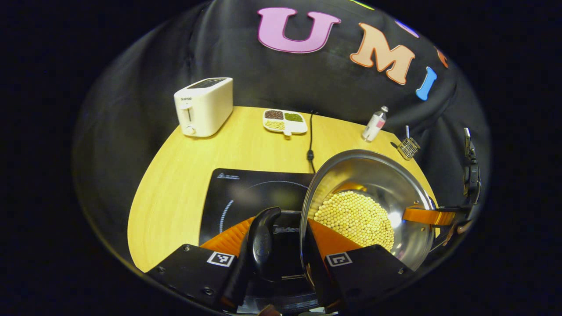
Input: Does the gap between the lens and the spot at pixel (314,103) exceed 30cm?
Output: Yes.
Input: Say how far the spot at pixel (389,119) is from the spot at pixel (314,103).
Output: 45.9cm.
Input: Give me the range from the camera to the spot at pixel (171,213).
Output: 20.0cm.
